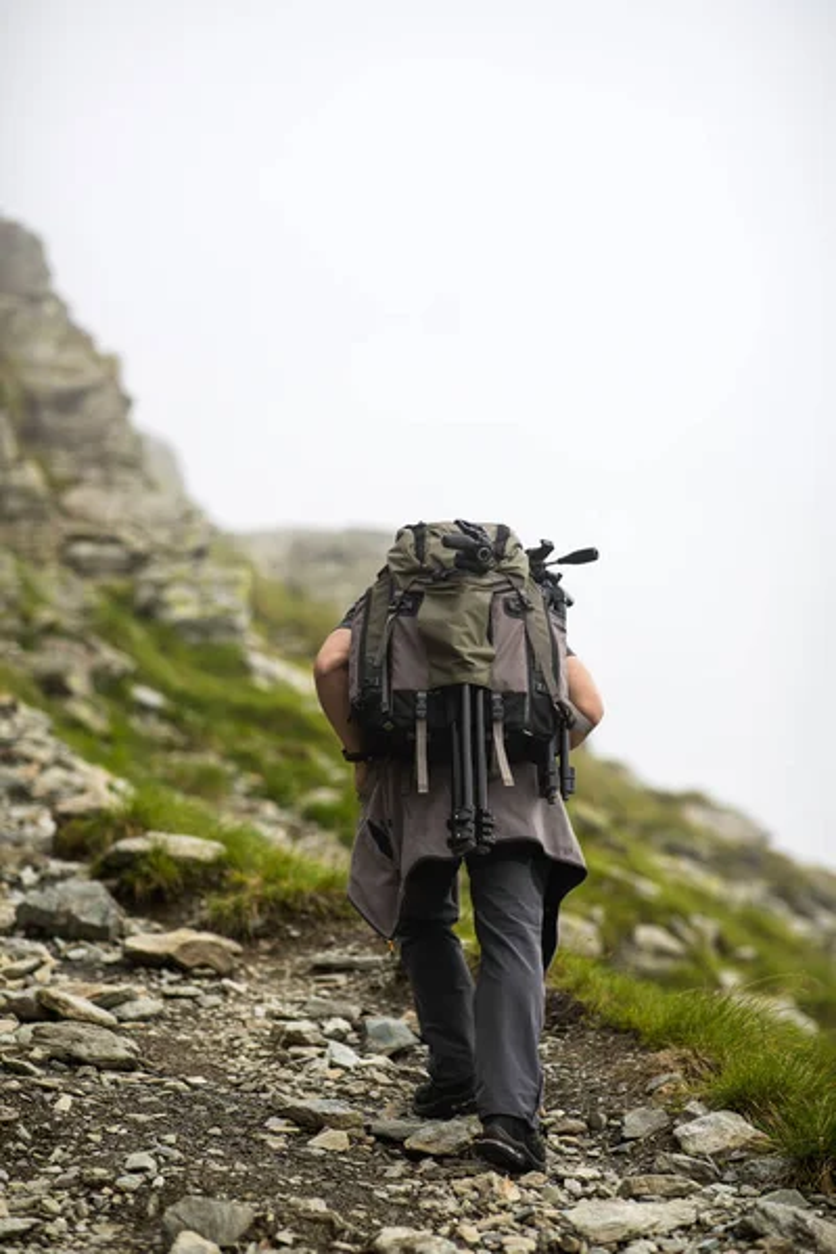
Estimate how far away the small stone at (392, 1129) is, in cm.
531.6
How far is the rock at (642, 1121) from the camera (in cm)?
552.0
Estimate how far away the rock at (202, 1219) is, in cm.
399.4
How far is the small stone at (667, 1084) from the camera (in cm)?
599.2
